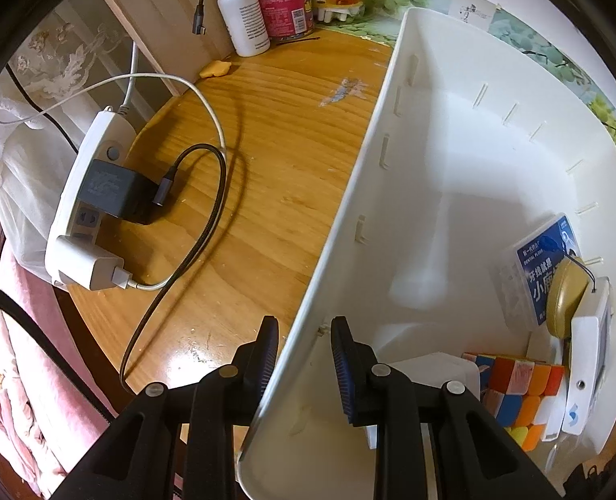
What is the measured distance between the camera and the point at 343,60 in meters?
0.265

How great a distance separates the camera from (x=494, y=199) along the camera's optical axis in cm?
18.8

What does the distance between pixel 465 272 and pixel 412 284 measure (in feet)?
0.168

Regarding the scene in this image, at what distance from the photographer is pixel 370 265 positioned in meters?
0.190

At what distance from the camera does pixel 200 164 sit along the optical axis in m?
0.241

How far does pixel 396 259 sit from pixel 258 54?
13.85 inches

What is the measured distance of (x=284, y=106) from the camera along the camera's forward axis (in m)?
0.249

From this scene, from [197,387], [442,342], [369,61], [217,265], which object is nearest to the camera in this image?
[197,387]

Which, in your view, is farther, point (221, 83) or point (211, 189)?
point (221, 83)

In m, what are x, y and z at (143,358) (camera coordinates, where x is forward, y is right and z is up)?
(0.197, -0.171, -0.111)

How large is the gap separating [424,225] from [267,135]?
0.178 metres

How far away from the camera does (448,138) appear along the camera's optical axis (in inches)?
7.92

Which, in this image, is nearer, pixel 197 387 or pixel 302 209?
pixel 197 387

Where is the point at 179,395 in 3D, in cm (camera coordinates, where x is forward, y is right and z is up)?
(6.4, -4.3, -4.9)

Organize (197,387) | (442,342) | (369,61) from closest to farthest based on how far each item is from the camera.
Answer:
(197,387) → (442,342) → (369,61)

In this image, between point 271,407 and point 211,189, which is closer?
point 271,407

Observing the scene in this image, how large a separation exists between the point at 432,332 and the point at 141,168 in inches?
14.50

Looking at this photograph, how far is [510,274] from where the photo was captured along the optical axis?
0.157 m

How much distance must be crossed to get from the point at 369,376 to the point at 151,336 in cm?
22.4

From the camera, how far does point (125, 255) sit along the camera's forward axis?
22.6 cm

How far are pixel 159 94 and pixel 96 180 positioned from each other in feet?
0.666

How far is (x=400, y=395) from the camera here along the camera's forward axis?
63mm

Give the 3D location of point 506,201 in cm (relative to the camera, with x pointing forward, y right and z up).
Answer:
(18.5, 19.8, 5.1)
